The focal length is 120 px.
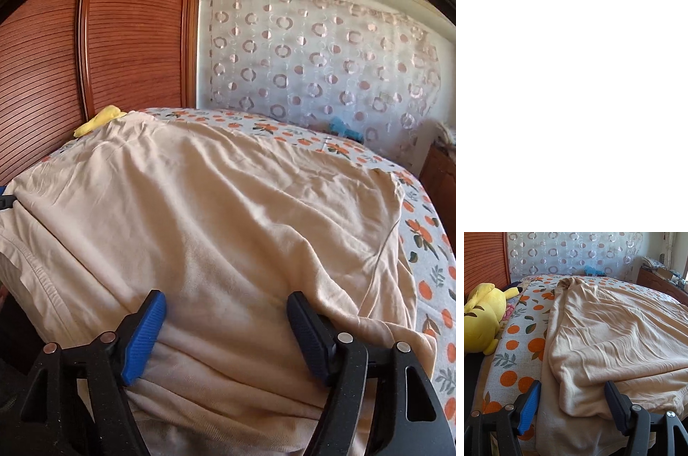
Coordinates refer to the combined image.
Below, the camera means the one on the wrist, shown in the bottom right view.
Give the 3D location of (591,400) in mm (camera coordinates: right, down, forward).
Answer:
(14, 52, 107)

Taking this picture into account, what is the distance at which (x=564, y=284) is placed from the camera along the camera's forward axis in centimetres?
28.0

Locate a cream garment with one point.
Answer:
[616, 338]

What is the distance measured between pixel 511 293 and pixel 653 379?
0.72m

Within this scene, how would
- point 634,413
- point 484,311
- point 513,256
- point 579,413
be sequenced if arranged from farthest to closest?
1. point 513,256
2. point 484,311
3. point 579,413
4. point 634,413

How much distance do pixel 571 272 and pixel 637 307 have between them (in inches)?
75.80

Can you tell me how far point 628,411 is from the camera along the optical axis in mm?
70

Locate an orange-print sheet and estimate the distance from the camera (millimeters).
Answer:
(519,346), 152 millimeters

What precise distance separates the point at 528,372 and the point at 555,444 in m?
0.08

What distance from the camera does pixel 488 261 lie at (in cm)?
57.0

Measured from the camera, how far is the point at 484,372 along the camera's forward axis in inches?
14.05

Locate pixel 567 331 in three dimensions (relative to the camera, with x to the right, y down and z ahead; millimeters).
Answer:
(-11, -16, 163)

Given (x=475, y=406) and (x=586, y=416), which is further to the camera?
(x=475, y=406)

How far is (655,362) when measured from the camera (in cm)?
13.5

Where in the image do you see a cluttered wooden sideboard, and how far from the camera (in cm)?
(658,281), 145.7 cm

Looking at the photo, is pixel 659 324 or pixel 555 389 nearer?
pixel 555 389

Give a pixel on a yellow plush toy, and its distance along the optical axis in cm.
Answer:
(478,320), 35.0 cm

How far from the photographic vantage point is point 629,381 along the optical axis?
4.77 inches

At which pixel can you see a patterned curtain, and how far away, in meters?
(572, 247), 1.515 meters

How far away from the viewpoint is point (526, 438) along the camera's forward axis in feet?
0.26

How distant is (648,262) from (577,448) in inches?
93.19

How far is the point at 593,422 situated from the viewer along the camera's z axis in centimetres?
9.6
